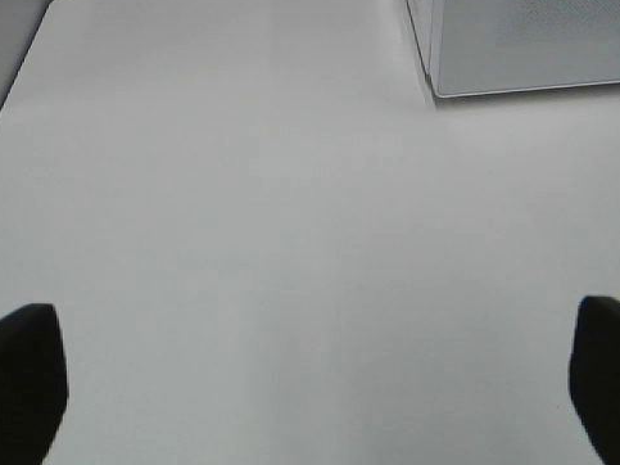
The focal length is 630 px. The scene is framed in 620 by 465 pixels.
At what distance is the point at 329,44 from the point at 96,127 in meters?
0.217

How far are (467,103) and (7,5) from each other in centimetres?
42.2

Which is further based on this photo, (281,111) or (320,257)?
(281,111)

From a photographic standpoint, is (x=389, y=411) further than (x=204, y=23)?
No

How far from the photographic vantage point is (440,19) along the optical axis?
44.9 centimetres

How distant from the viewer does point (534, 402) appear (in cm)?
35.9

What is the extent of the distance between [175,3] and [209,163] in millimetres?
234

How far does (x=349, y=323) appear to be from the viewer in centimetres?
39.8

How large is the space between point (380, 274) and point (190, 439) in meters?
0.151

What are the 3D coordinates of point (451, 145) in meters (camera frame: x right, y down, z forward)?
(0.108, -0.066, 0.480)

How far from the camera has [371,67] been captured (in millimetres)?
545

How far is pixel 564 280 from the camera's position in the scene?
1.321 ft

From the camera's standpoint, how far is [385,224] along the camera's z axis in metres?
0.441

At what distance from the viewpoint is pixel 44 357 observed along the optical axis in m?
0.114

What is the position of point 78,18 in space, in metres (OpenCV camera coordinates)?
(-0.232, -0.215, 0.628)

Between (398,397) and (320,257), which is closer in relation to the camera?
(398,397)

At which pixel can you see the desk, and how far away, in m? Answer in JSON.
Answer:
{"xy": [232, 222], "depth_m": 0.453}

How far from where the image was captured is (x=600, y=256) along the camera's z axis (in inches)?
16.19
